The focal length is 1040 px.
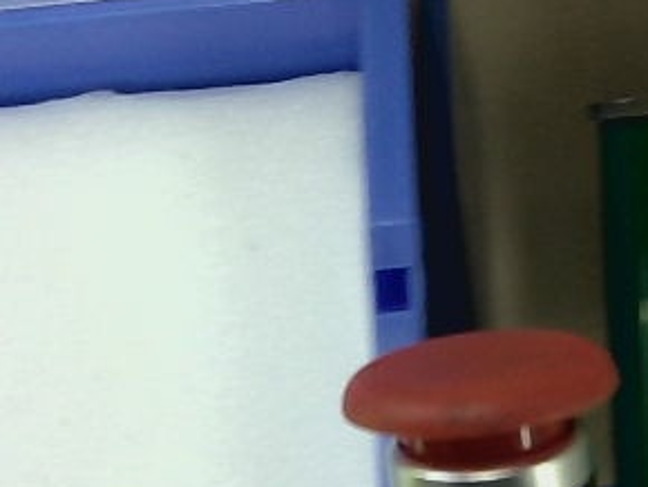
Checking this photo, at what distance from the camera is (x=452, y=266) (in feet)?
1.23

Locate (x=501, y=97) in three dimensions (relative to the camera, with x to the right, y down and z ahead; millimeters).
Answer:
(64, -53, 367)

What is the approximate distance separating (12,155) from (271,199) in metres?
0.09

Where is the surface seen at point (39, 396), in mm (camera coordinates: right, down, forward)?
(-96, 52, 364)

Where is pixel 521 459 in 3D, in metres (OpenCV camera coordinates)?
(0.027, 0.030, 0.142)

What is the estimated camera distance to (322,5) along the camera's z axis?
30.8 centimetres

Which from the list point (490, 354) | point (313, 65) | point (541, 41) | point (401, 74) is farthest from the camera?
point (541, 41)

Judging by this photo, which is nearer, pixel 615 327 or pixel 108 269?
pixel 615 327

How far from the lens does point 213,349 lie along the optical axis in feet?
1.17

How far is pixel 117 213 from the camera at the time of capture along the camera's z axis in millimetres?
354

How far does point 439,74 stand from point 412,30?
18 millimetres

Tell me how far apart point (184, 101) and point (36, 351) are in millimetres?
98

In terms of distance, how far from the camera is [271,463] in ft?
1.18

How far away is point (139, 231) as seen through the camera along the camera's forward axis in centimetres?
35.4

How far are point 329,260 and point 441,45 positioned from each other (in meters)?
0.09

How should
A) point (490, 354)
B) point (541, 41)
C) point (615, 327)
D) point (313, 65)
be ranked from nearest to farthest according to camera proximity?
point (490, 354), point (615, 327), point (313, 65), point (541, 41)

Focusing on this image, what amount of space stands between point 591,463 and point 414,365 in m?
0.03

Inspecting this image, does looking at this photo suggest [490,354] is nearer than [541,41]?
Yes

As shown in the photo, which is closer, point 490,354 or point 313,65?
point 490,354

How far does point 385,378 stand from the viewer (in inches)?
6.17

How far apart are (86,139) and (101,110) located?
0.01 metres

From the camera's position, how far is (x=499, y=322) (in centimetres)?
37.6

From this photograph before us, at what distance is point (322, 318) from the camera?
351mm
